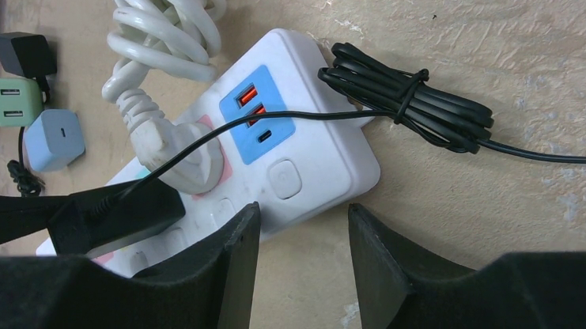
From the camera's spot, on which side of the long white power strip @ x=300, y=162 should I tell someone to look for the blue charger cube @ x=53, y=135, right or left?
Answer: Left
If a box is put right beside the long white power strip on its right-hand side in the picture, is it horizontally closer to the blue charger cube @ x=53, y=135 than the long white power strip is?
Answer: No
